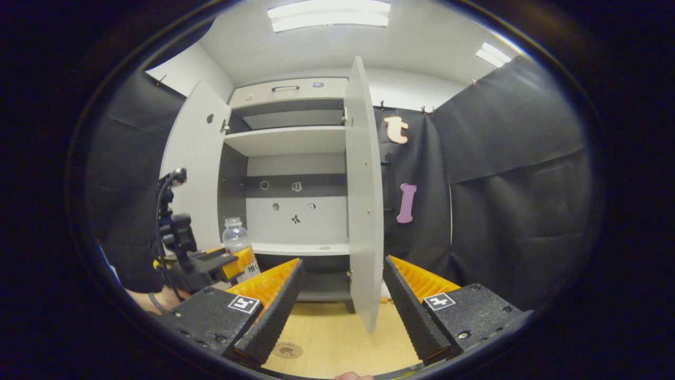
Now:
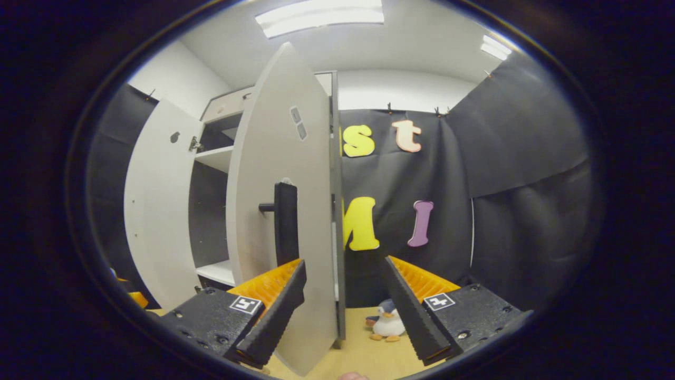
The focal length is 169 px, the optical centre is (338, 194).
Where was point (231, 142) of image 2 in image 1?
[250, 127]
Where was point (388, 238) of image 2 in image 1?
hidden
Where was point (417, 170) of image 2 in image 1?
[403, 159]
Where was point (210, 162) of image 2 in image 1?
[234, 144]
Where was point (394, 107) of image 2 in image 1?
[386, 104]
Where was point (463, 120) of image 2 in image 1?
[445, 118]
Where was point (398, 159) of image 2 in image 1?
[388, 148]
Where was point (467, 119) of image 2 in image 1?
[449, 118]
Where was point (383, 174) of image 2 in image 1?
hidden
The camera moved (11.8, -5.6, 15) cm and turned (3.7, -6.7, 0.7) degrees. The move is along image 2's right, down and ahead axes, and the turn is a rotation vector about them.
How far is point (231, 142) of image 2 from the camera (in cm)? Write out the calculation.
Match in image 1: (250, 127)
Lens distortion: too large to triangulate
Depth ≈ 63.0 cm
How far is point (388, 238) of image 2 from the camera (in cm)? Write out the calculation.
Match in image 1: hidden, so can't triangulate
Depth ≈ 86.6 cm
